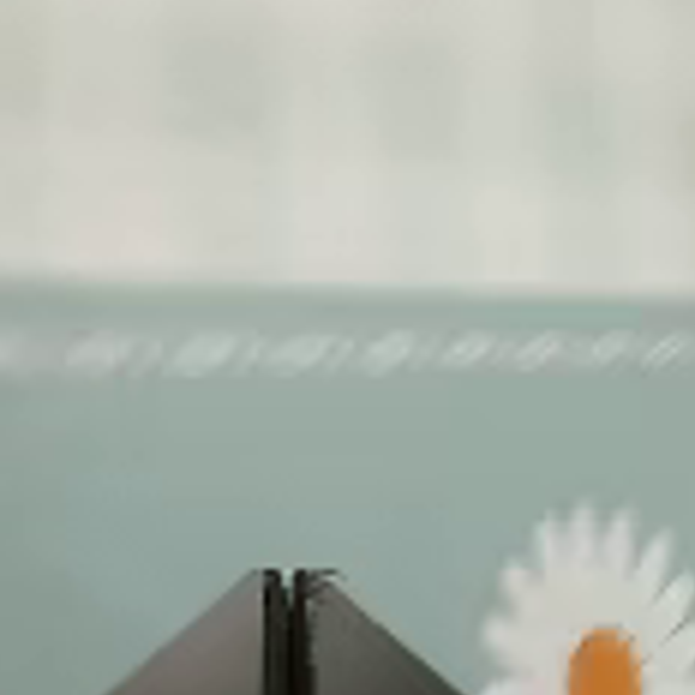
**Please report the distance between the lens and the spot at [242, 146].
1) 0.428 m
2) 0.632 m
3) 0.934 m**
1)

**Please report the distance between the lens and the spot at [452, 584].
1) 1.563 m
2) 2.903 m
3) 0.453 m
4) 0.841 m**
3)

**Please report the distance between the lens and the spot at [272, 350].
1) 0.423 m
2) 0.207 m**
1)

